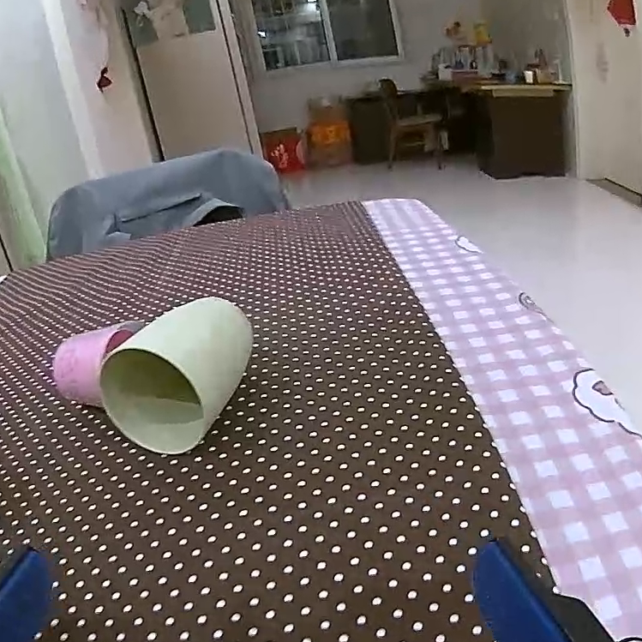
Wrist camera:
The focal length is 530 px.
1. Would the test x < width / 2 evaluate to true for the pale yellow-green cup located at (x=195, y=376)?
Yes.
2. In a horizontally flipped copy of this photo, is the pale yellow-green cup located at (x=195, y=376) to the left or right of the small pink cup located at (x=80, y=357)?
Left.
